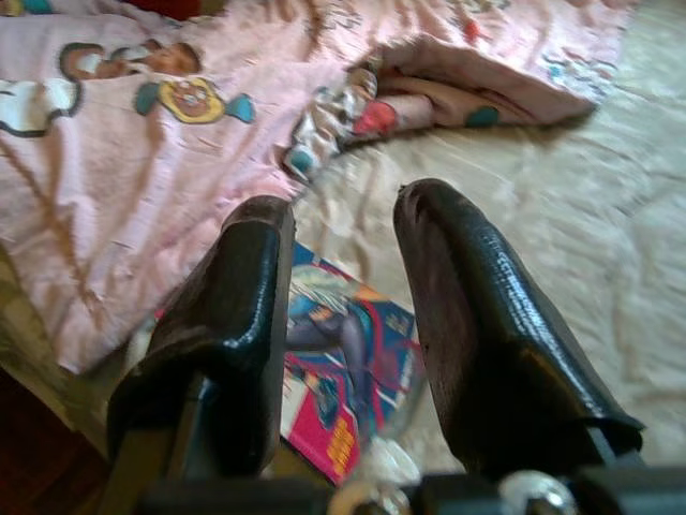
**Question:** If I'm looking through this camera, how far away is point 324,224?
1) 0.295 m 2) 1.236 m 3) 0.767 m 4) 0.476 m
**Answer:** 4) 0.476 m

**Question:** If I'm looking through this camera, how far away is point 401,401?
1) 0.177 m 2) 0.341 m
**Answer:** 2) 0.341 m

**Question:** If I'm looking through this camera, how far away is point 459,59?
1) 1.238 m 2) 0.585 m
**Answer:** 2) 0.585 m

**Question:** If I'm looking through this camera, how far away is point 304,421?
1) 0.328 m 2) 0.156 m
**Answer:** 1) 0.328 m

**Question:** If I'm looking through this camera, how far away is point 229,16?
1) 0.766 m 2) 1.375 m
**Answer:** 1) 0.766 m

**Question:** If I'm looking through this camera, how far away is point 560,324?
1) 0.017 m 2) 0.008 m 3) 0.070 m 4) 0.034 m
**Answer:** 3) 0.070 m

